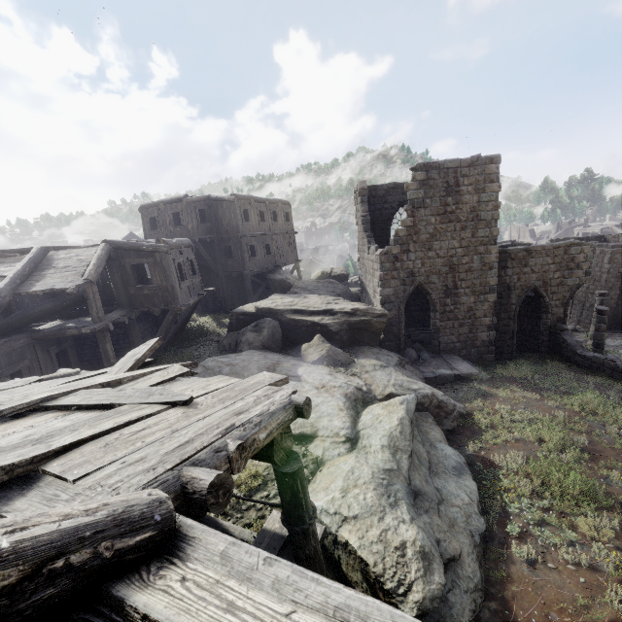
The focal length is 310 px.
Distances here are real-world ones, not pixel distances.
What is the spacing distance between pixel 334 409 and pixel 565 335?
16.4 m

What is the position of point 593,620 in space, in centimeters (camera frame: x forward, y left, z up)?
(494, -448, -491)

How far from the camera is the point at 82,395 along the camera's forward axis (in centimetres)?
399

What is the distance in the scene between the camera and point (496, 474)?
27.3 feet

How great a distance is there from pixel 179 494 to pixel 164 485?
0.44 ft

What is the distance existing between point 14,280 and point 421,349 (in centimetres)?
1791

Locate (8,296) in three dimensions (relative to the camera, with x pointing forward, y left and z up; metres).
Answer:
(10.56, 10.28, 0.48)

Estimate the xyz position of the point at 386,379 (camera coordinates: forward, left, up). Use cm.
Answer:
(1123, -272, -247)

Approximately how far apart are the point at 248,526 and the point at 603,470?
354 inches

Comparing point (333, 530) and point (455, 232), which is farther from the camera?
point (455, 232)

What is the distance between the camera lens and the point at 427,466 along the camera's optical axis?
25.3 feet

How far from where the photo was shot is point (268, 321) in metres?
14.6

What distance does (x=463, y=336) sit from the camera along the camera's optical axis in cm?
1662

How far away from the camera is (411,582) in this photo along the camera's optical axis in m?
4.69

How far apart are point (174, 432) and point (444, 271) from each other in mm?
15477

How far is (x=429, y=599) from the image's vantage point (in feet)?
14.9

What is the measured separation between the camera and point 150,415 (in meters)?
3.42

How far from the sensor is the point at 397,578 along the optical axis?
474cm

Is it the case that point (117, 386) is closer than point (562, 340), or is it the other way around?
point (117, 386)

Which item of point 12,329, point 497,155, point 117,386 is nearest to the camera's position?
point 117,386

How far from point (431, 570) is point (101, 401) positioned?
5411mm

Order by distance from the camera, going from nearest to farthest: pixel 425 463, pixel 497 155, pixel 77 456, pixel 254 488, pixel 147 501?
1. pixel 147 501
2. pixel 77 456
3. pixel 254 488
4. pixel 425 463
5. pixel 497 155

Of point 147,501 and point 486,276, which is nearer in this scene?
point 147,501
